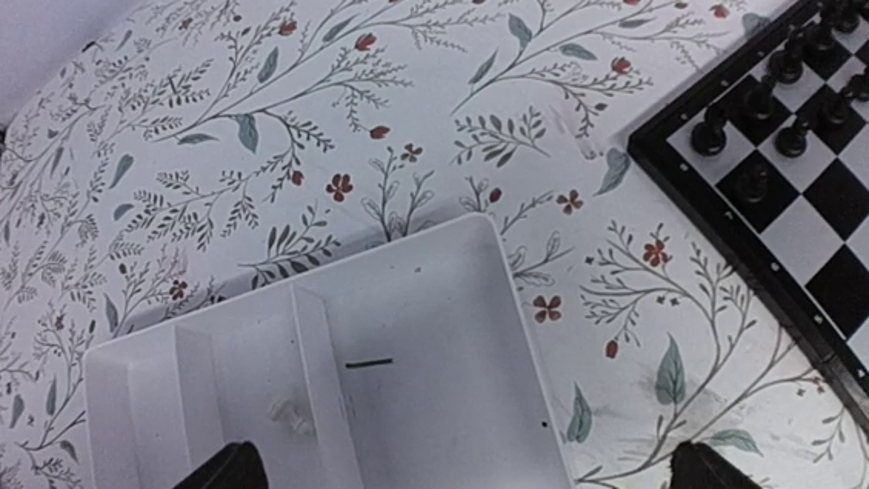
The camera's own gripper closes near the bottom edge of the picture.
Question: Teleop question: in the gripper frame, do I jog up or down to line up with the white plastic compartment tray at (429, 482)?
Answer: Go down.

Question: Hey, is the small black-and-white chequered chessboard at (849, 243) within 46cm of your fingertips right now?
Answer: Yes

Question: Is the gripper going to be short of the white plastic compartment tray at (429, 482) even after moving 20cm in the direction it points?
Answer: No

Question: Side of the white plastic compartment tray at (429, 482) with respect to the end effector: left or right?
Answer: Should be left.

